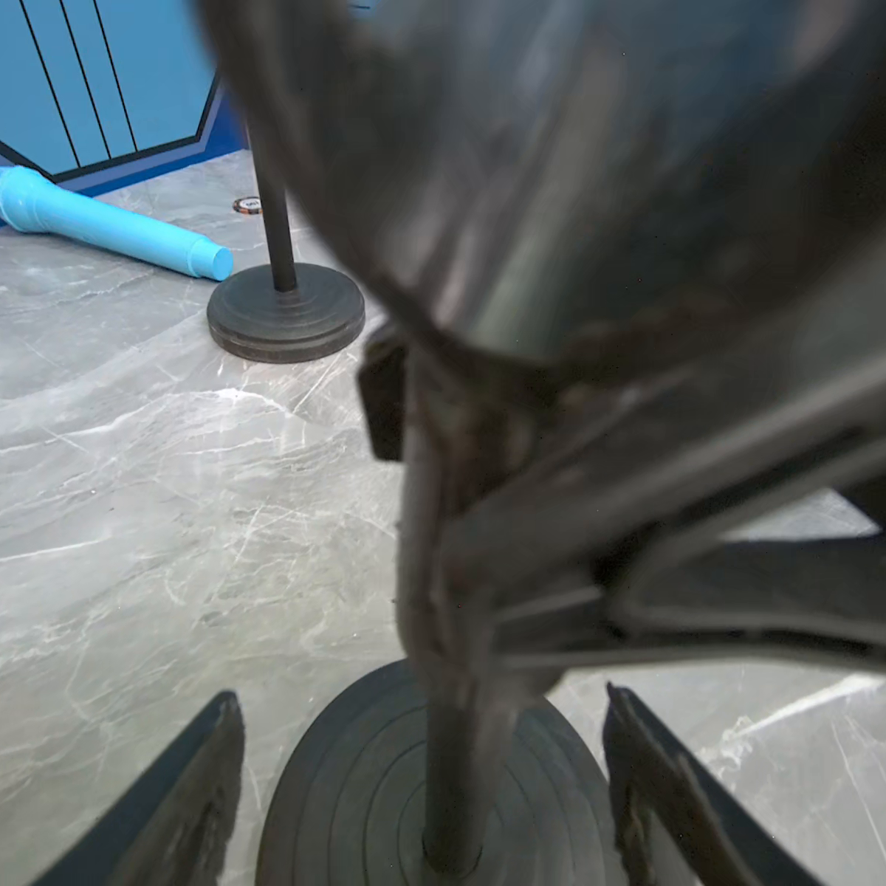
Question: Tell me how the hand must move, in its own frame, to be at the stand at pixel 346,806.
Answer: Left by 0.026 metres, then down by 0.083 metres, then forward by 0.029 metres.

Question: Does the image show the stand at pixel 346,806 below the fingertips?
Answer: Yes.

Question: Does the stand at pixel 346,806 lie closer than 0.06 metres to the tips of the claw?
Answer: No.

